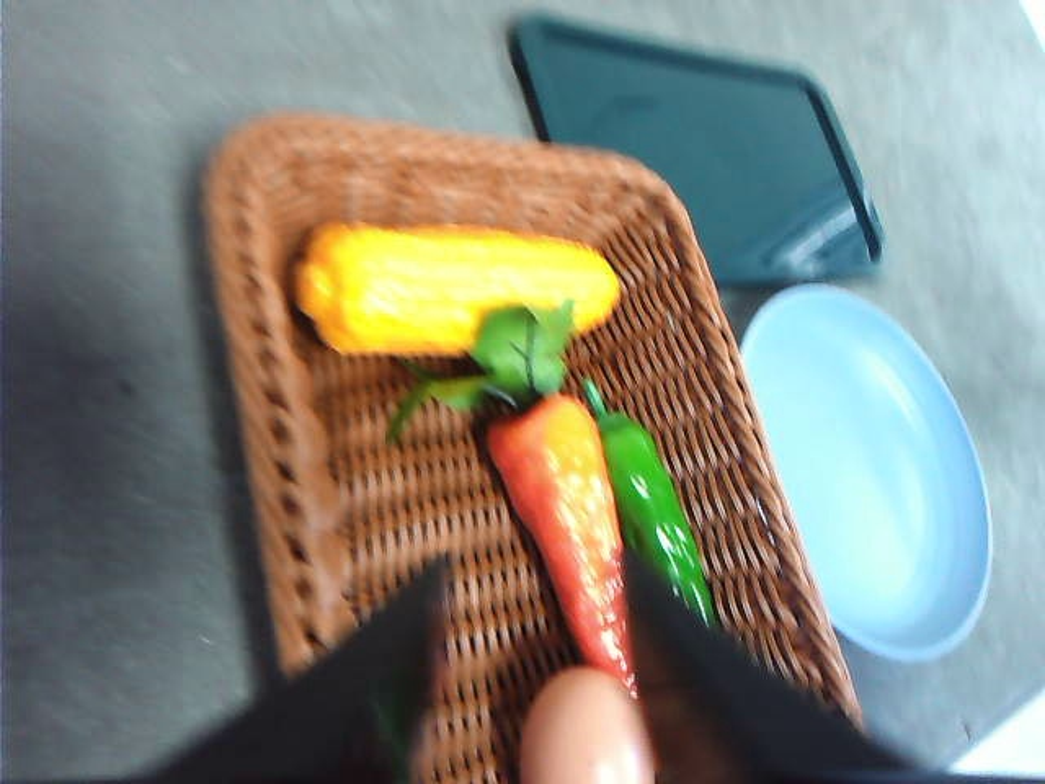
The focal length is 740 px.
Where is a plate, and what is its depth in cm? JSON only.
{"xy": [872, 449], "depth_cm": 44.2}
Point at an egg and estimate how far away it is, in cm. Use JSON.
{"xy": [585, 735], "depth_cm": 23.9}
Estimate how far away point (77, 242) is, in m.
0.250
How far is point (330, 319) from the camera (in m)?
0.237
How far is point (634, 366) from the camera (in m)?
0.327
